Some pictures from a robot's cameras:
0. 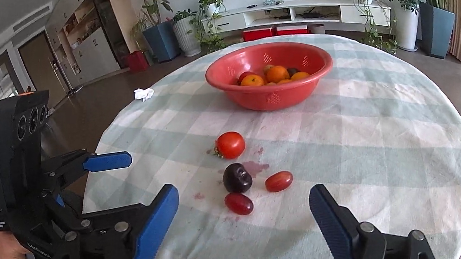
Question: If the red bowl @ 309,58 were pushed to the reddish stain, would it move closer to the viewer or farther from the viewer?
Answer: closer

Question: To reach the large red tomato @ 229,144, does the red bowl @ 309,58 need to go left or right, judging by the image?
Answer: left

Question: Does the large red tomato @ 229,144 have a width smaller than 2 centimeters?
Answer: no

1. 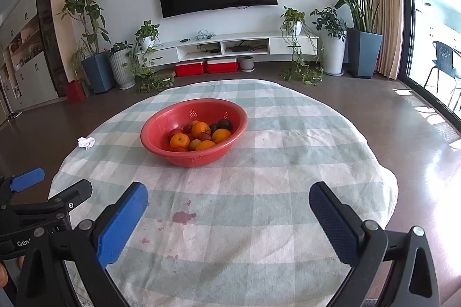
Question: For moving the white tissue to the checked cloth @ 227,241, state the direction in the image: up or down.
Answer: down

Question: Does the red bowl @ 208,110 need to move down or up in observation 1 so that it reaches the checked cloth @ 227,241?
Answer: down

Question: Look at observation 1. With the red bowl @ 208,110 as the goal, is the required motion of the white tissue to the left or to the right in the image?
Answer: right

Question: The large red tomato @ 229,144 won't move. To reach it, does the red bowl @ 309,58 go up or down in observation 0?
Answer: down

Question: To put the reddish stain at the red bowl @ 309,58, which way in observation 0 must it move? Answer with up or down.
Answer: up

